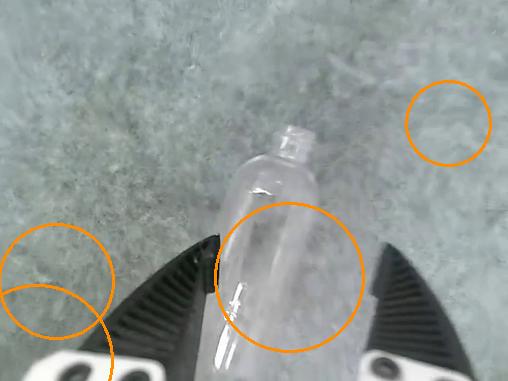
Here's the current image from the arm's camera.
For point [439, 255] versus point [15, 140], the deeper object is point [439, 255].
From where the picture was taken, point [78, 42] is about 5.9 inches away.
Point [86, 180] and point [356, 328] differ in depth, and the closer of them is point [86, 180].
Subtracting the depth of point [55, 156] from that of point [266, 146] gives 1.0 inches.
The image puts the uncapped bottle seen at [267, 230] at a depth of 7.4 inches.
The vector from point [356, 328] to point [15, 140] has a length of 8.0 inches.
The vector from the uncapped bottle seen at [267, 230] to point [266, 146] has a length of 1.7 inches.
